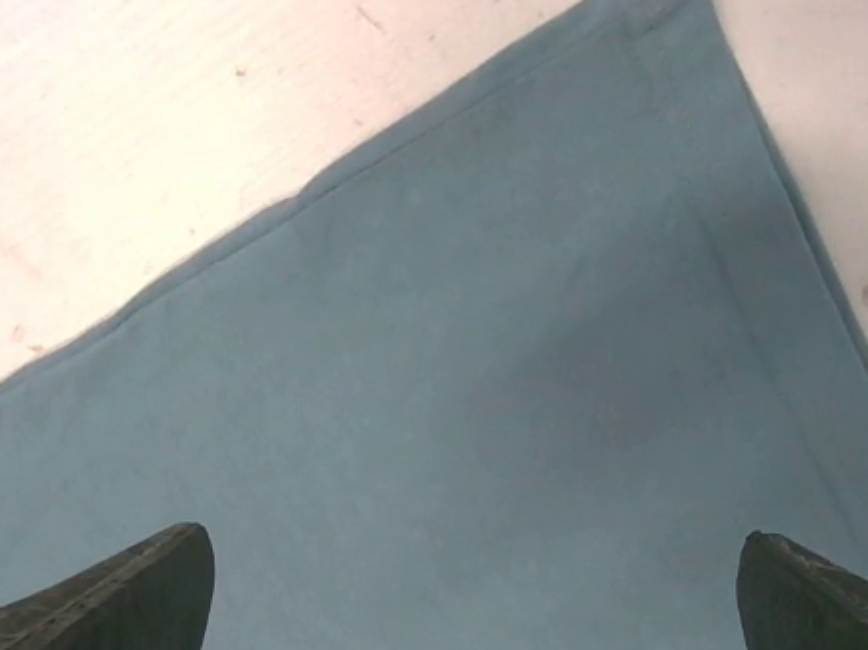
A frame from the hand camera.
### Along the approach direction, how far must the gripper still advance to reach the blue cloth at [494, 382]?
Estimated 9.3 centimetres.

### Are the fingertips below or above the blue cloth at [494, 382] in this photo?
In the photo, the fingertips are below the blue cloth at [494, 382].

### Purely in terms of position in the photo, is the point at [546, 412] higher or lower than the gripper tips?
The point at [546, 412] is higher in the photo.

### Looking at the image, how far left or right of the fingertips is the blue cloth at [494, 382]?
Approximately 0.4 centimetres to the right.

